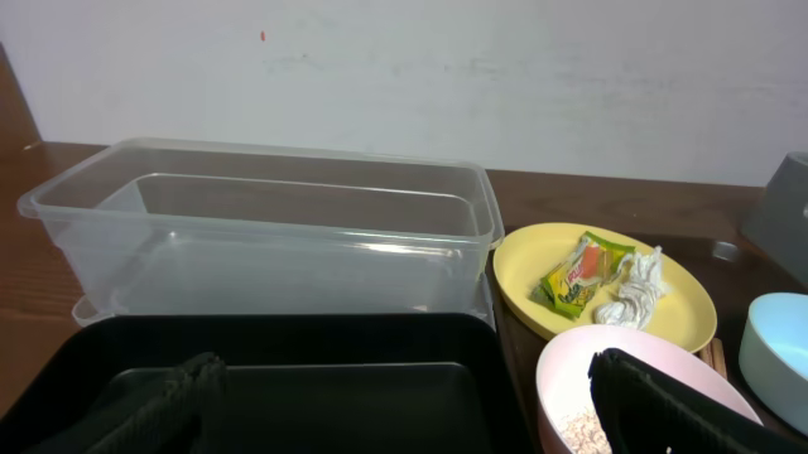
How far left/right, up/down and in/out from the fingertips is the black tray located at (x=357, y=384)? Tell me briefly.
Roughly 3.4 cm left, 14.8 cm down and 13.4 cm forward.

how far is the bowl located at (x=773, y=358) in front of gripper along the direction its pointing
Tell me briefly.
Approx. 12.9 cm.

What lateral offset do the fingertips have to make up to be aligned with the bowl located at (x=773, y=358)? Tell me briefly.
Looks like 23.8 cm right.

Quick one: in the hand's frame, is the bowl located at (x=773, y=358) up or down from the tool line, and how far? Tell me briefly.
You'd move 12.0 cm down.

